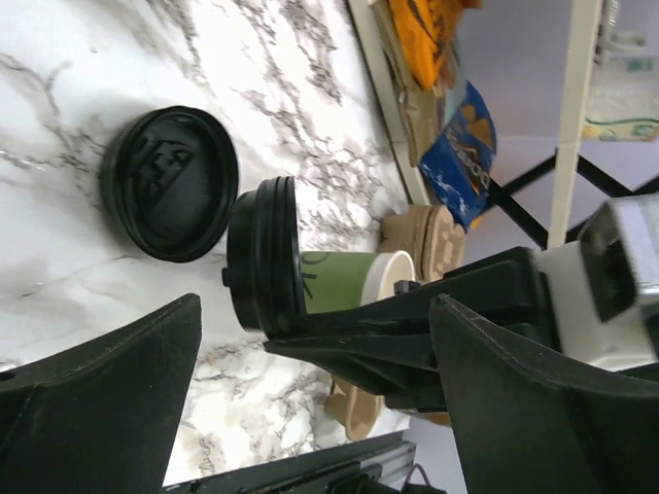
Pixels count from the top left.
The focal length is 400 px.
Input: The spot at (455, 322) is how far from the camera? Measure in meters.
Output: 0.119 meters
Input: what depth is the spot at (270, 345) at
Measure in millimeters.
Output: 198 millimeters
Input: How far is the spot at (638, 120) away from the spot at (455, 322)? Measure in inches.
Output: 20.6 inches
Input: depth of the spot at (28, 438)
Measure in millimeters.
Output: 65 millimeters
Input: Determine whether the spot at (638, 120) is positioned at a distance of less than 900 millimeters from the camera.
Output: yes
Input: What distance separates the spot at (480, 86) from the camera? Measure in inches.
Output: 32.7 inches
